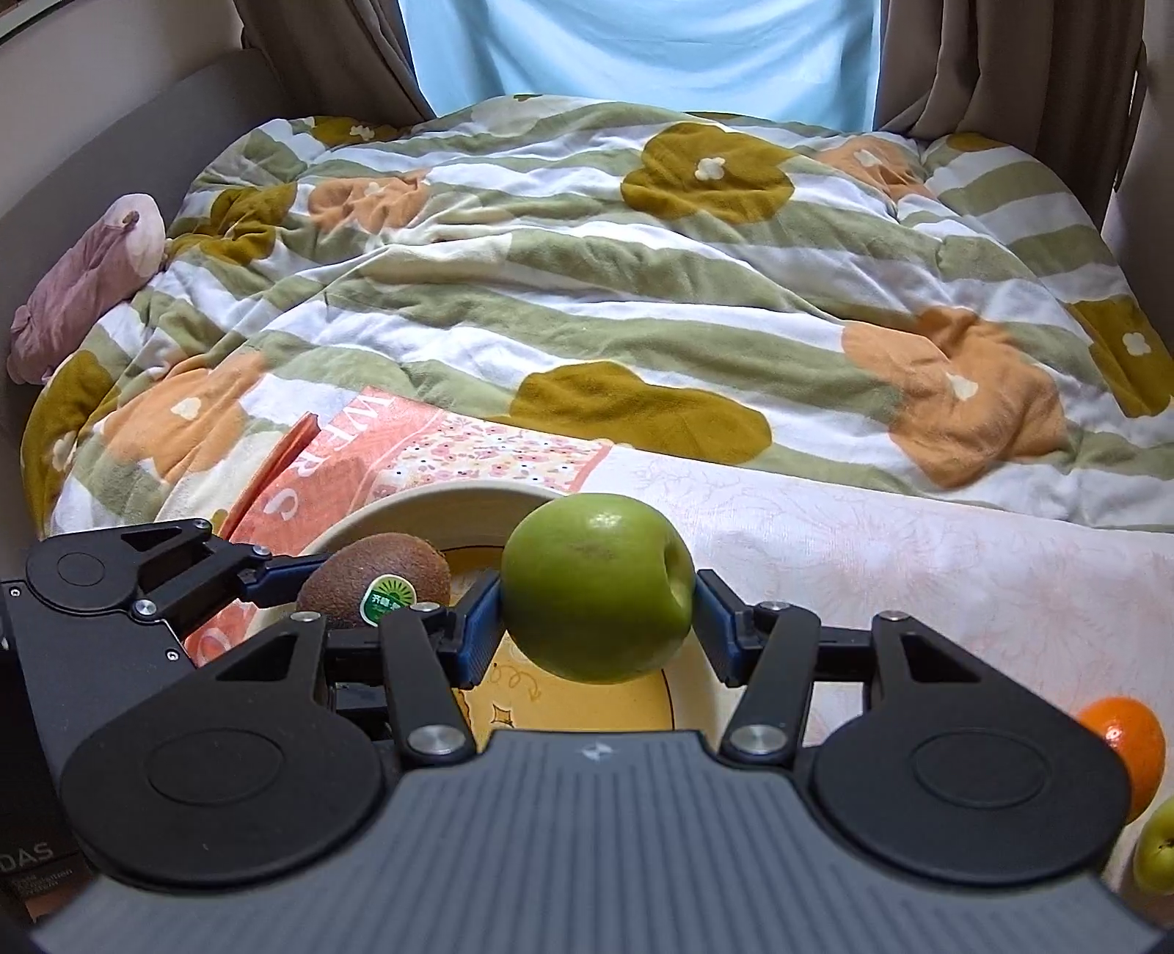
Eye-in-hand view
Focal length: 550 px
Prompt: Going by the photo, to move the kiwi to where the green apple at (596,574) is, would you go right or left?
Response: Right

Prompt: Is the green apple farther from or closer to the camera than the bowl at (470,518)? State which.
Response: Closer

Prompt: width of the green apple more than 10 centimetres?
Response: No

